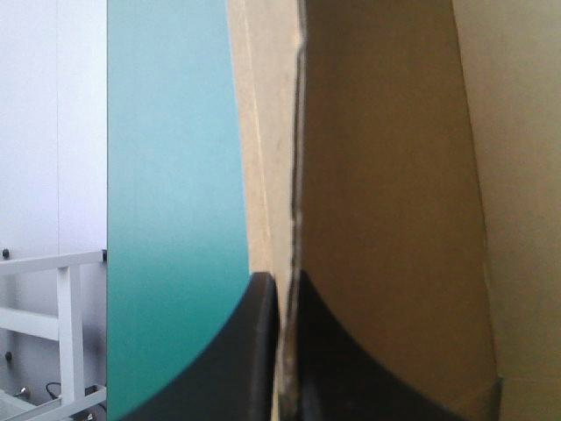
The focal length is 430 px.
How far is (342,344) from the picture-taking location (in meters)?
0.080

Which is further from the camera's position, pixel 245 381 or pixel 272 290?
pixel 272 290

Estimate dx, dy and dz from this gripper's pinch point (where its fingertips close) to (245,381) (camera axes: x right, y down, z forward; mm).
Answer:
(-6, -1, -52)

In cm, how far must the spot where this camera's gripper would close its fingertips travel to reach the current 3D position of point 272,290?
1.8

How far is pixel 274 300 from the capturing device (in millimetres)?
101

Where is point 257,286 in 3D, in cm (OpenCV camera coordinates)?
(-0.5, 2.4, 10.5)

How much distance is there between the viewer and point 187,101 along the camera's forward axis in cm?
40.0

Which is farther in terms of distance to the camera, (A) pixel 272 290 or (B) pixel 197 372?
(A) pixel 272 290

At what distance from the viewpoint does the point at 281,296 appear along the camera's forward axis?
103mm

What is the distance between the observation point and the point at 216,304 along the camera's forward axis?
14.85 inches

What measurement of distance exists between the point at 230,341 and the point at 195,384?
1.4cm

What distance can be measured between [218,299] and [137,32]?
0.280m

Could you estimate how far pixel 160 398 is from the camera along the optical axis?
64mm

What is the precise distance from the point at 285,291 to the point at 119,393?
42.9 centimetres

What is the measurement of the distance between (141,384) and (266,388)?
41.7 cm

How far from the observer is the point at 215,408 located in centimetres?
6.1

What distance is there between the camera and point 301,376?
0.071 m

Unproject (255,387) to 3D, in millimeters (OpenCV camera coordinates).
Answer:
(-3, 30, 66)

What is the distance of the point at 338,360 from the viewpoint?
0.075m

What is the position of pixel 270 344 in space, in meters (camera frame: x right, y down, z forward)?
(-0.001, 0.031, 0.087)

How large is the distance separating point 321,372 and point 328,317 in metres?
0.020

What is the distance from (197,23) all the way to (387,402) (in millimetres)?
387
